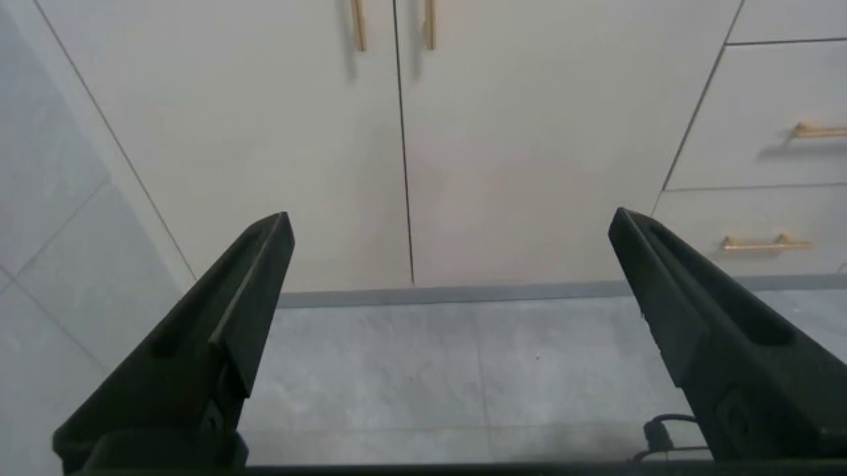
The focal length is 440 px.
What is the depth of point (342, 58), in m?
0.498
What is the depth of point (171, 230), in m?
0.660
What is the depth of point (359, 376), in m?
0.748
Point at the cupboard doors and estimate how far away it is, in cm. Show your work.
Position in the image: (530, 119)
Opposite edges: (406, 142), (679, 142)
Apparent size = 679 - 406 = 273 px
Physical size ≈ 37.7 cm
Depth = focal length · physical size / apparent size = 440 · 37.7 / 273 = 60.8 cm
